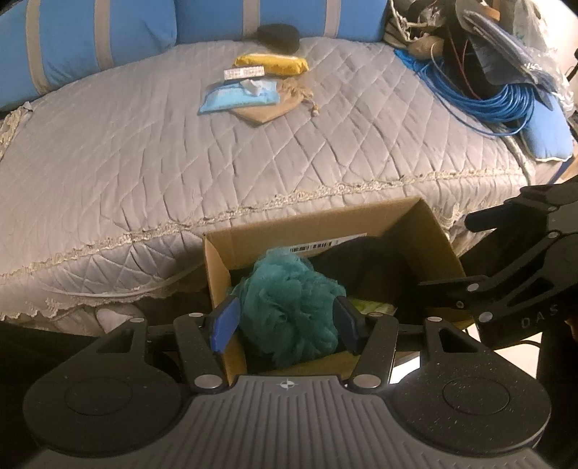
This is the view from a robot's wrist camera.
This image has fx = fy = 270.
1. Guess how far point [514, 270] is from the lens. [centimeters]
9.8 centimeters.
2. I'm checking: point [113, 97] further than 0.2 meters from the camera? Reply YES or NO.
YES.
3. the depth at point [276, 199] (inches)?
12.6 inches.
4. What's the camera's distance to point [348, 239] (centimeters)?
32.6 centimeters.
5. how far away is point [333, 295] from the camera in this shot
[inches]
10.0 inches.
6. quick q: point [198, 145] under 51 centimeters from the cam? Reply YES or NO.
YES.
